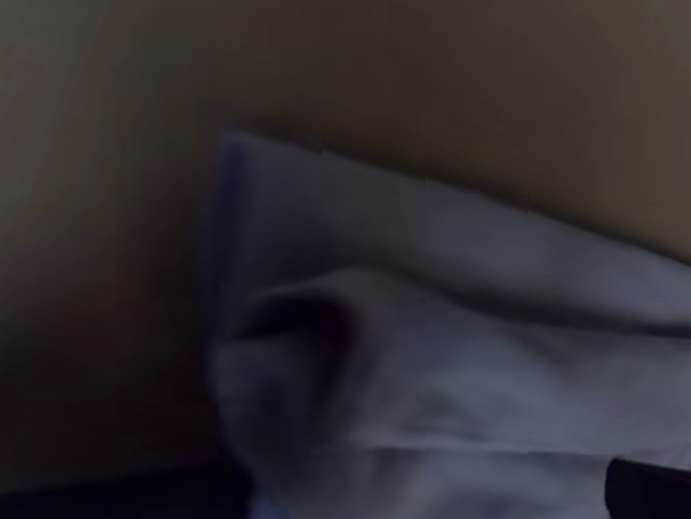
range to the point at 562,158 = 19.9cm.
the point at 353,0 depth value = 13.9cm.
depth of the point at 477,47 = 17.0cm.
